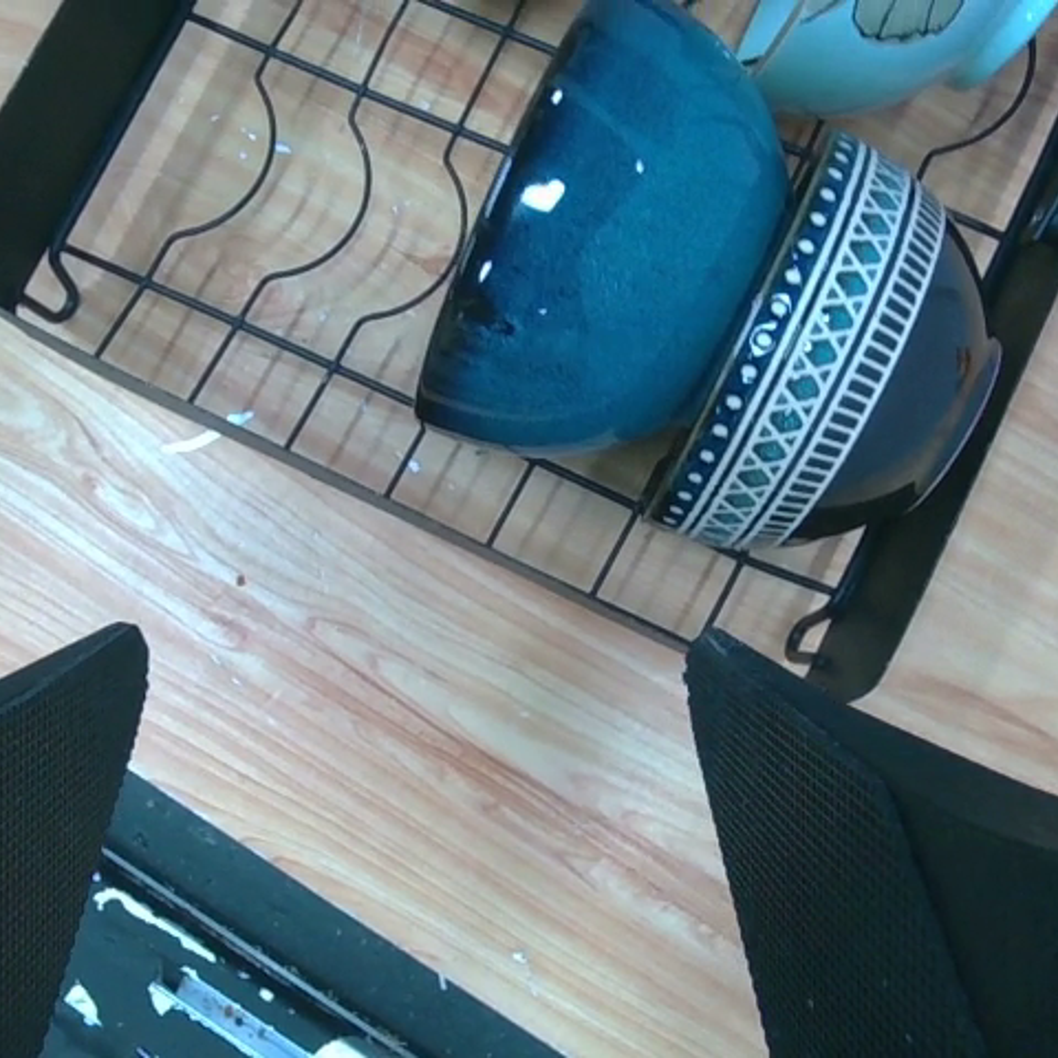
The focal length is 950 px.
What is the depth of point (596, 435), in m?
0.231
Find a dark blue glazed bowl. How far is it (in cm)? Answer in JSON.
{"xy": [624, 232], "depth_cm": 19.6}
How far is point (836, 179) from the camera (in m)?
0.209
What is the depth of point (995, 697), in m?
0.304
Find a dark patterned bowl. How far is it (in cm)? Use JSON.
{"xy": [851, 395], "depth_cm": 20.6}
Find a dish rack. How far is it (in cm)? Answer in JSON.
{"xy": [201, 115], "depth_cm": 34.3}
